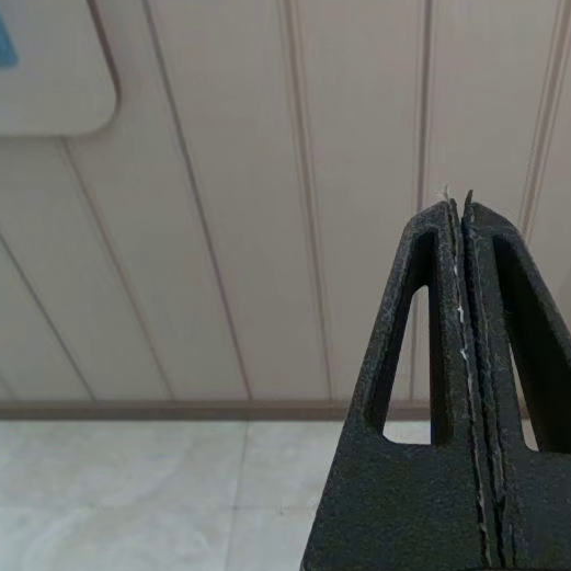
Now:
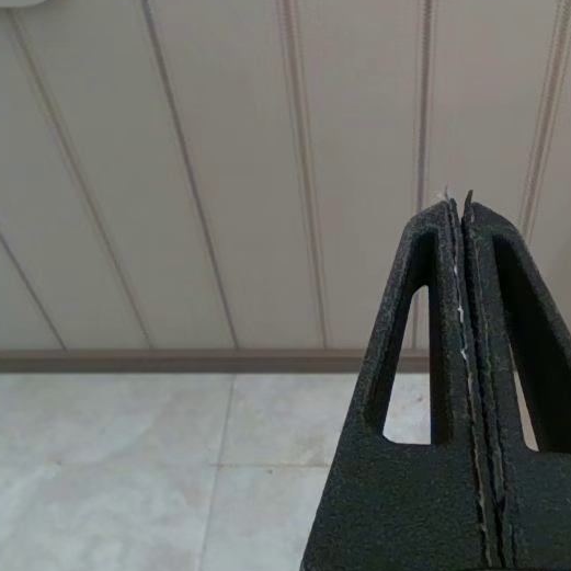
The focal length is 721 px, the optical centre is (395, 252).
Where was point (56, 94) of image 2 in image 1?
[99, 198]
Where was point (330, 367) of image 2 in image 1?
[334, 416]
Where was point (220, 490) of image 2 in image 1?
[237, 531]
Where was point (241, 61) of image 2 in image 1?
[261, 173]
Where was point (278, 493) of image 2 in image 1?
[289, 534]
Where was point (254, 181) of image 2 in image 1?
[270, 265]
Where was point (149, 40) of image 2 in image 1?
[182, 157]
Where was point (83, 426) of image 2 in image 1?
[112, 471]
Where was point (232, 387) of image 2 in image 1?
[246, 434]
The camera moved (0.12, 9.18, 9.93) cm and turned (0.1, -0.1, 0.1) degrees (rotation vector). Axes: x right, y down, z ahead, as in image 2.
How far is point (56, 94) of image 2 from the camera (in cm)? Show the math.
Match in image 1: (99, 198)
Lens distortion: small
Without the rotation = (99, 198) rotated by (-0.1, 0.1, -0.1) degrees = (100, 200)
Shift in y = 200 - 94 = 106 px
Pixels from centre = 200 - 252 = -52 px
Depth = (focal length * move down - pixels from centre * move ahead) / shift = (721 * 9.18 - (-52) * 9.93) / 106 = (6618.78 - (-516.36)) / 106 = 7135.14 / 106 = 67.3 cm
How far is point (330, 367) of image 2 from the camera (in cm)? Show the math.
Match in image 1: (334, 416)
Lens distortion: small
Without the rotation = (334, 416) rotated by (-0.1, 0.1, -0.1) degrees = (336, 417)
Shift in y = 417 - 367 = 50 px
Pixels from centre = 417 - 252 = 165 px
Depth = (focal length * move down - pixels from centre * move ahead) / shift = (721 * 9.18 - 165 * 9.93) / 50 = (6618.78 - 1638.45) / 50 = 4980.33 / 50 = 99.6 cm
